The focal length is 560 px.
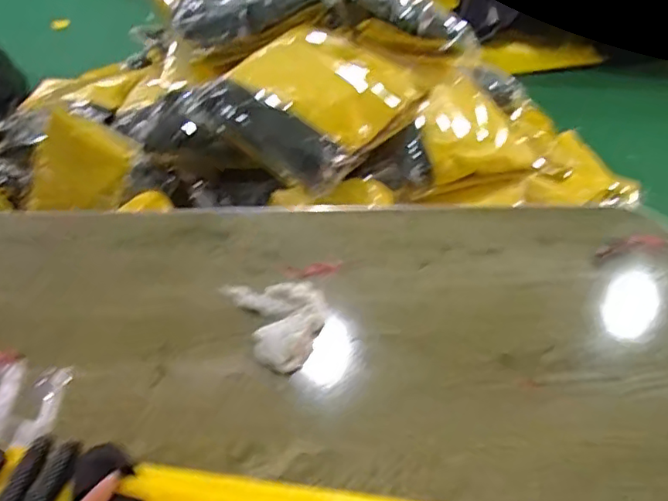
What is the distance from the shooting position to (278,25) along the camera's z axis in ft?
2.937

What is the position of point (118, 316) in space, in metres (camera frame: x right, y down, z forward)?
(-0.239, 0.074, 0.624)

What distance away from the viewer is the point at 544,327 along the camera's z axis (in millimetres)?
565

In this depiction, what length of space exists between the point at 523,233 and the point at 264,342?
0.337 metres

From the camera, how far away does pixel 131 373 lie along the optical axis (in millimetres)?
539

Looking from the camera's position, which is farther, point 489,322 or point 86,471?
point 489,322

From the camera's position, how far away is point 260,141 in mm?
768

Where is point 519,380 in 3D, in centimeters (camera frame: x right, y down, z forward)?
(17.0, 12.0, 51.7)

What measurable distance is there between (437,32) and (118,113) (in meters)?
0.583

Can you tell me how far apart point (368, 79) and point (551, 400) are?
20.73 inches

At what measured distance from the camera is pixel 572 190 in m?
1.247

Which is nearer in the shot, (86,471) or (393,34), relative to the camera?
(86,471)

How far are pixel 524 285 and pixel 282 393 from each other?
28.8 centimetres

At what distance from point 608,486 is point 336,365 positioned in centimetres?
24.3

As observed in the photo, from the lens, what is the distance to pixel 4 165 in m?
1.151

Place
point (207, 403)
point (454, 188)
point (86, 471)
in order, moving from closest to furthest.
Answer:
point (86, 471), point (207, 403), point (454, 188)

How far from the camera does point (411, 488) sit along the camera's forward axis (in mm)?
450

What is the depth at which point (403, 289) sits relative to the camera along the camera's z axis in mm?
607

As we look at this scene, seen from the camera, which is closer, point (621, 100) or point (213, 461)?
point (213, 461)

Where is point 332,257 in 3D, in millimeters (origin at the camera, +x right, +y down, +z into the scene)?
(-2, 8, 640)

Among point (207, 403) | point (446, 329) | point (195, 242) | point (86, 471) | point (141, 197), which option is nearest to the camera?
point (86, 471)

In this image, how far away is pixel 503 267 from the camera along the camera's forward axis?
63.3 centimetres

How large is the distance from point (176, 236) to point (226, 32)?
379mm
